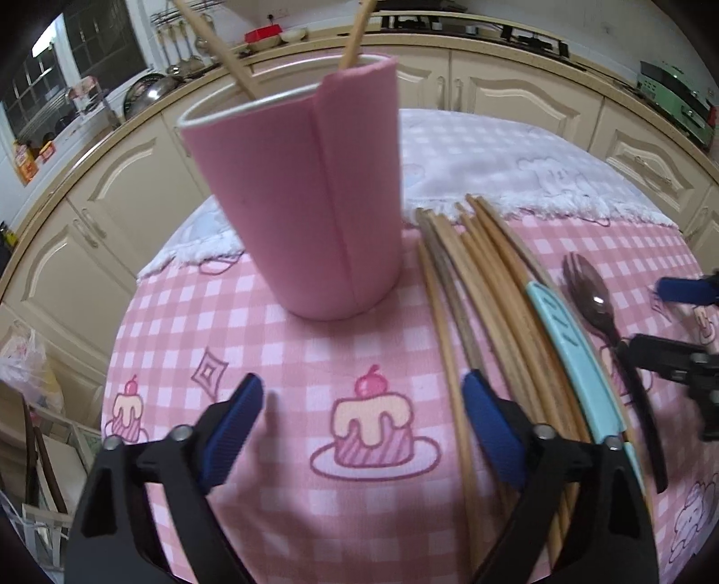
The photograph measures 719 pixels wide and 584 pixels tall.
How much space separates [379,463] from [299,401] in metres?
0.046

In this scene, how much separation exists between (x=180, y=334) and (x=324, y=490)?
125 mm

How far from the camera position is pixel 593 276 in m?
0.120

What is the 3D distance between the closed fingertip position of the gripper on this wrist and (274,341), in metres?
0.048

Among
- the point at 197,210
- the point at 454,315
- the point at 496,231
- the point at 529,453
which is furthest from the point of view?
the point at 197,210

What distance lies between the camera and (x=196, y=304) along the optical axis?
0.157 metres

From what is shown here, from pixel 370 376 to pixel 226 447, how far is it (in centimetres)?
7.0

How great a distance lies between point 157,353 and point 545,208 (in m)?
0.285

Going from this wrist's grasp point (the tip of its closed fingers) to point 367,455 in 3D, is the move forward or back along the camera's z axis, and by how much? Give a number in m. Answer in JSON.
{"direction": "back", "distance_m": 0.027}

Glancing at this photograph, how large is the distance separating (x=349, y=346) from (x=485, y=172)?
17.4cm

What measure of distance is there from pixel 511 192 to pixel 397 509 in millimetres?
211

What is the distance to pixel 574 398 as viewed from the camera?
9.4 cm

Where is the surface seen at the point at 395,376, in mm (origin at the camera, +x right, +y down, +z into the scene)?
(15, 34, 122)

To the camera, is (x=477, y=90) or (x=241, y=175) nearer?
(x=241, y=175)

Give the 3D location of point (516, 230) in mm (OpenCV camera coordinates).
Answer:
(102, -47, 159)

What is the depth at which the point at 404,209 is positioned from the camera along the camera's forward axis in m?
0.171

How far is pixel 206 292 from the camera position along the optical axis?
0.162 meters

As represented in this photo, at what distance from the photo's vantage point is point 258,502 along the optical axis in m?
0.094

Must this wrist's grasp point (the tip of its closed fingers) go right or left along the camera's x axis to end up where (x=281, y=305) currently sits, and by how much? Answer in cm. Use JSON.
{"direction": "left", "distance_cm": 4.5}

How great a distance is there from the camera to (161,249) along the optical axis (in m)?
0.193

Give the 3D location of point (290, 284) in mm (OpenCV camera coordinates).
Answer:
(-31, -7, 117)

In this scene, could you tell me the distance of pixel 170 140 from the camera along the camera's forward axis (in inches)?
26.48

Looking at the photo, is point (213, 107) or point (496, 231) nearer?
point (213, 107)

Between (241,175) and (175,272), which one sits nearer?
(241,175)

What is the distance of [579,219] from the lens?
0.160m

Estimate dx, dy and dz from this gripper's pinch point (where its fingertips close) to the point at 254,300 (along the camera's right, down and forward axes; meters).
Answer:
(-0.062, -0.035, 0.022)

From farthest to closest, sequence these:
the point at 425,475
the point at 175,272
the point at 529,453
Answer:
the point at 175,272, the point at 425,475, the point at 529,453
